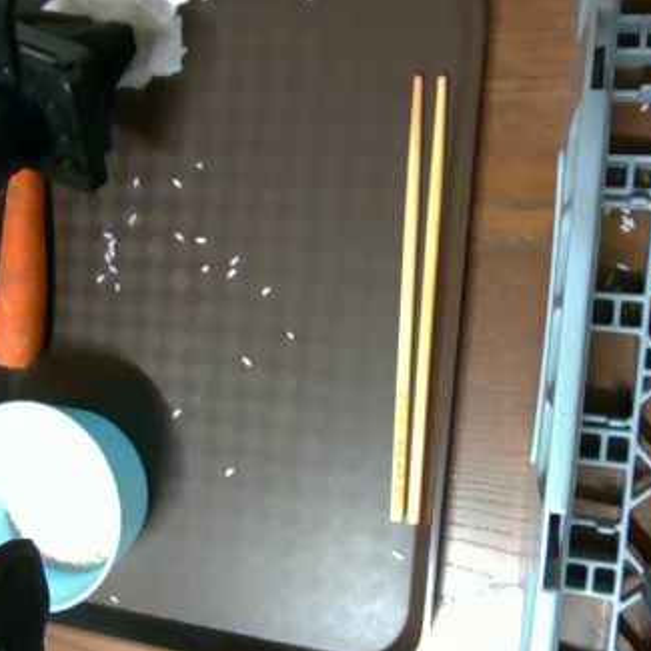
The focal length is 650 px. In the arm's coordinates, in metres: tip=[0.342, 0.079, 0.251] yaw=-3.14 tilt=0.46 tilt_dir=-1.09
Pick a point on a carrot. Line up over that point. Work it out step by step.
Carrot: pixel (17, 327)
Where the gripper would land: (498, 410)
Offset right in the image: about -0.281 m
Offset up in the image: about 0.042 m
Image right, in the arm's axes = (cos(yaw), sin(yaw)) = (cos(-3.14), sin(-3.14)) = (-1.000, -0.002)
Image up, in the arm's axes = (-sin(yaw), cos(yaw)) = (0.002, -1.000)
Move = offset right * image right + offset up * image up = -0.281 * (-1.000, -0.002) + 0.042 * (0.002, -1.000) = (0.281, -0.041) m
Goal = tip + move = (0.342, 0.079) + (0.281, -0.041) = (0.623, 0.038) m
Length of the move = sqrt(0.281^2 + (-0.041)^2) = 0.284 m
Lined up already (within 0.02 m)? 0.284 >= 0.02, so no
